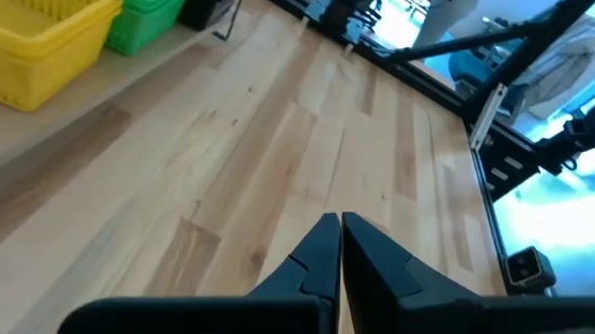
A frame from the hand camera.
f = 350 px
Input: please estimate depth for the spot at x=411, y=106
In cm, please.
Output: approximately 69.5 cm
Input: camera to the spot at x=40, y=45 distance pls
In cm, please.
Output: approximately 22.3 cm
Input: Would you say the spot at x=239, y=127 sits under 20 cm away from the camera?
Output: no
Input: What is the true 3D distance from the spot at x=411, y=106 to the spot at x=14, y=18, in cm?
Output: approximately 61.6 cm
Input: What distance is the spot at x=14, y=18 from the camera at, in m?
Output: approximately 0.303 m
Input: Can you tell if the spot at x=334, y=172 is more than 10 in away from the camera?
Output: yes
